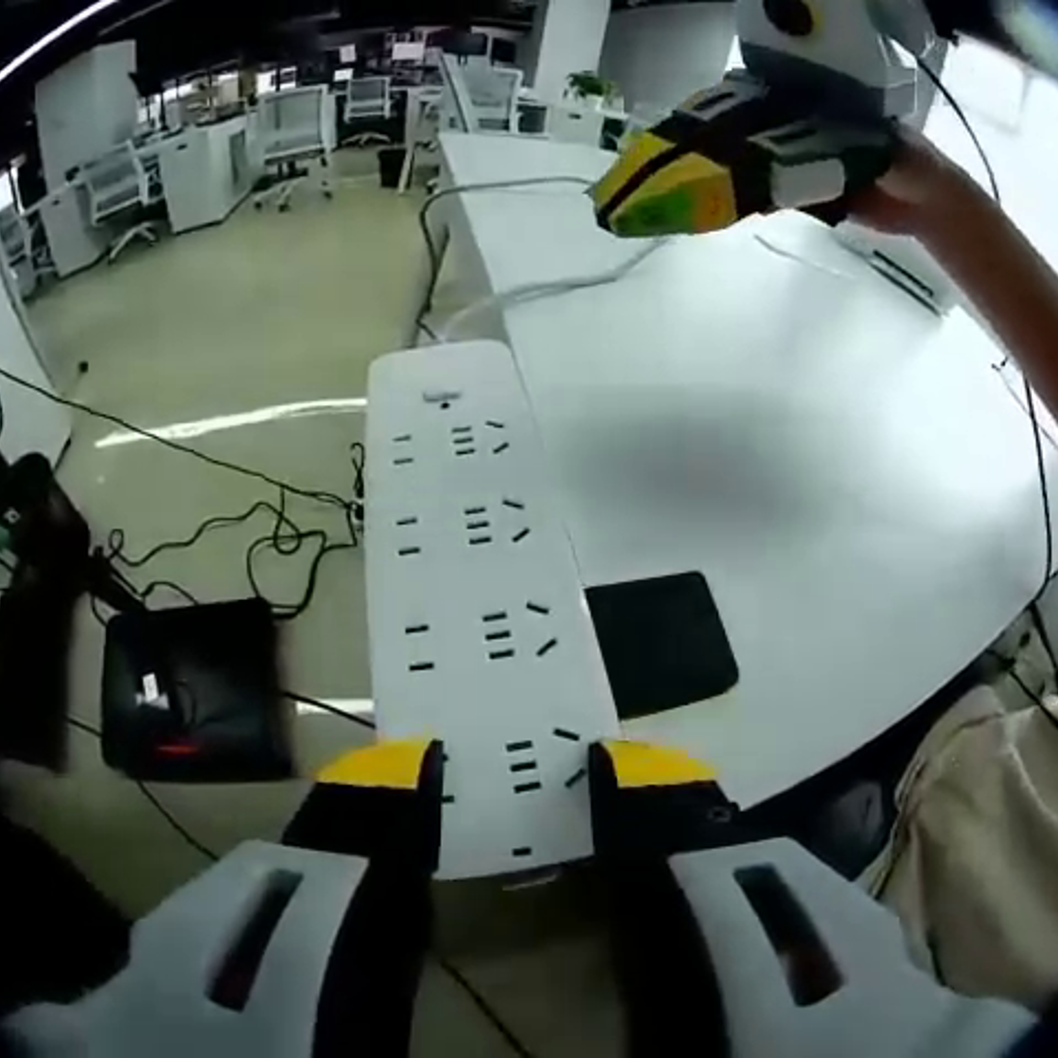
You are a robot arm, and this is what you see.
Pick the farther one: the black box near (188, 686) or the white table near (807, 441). the black box
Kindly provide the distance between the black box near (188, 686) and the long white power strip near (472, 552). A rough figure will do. ~88 cm
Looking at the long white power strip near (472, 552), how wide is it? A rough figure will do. ~7 cm
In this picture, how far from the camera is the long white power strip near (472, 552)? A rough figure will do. ~16 cm
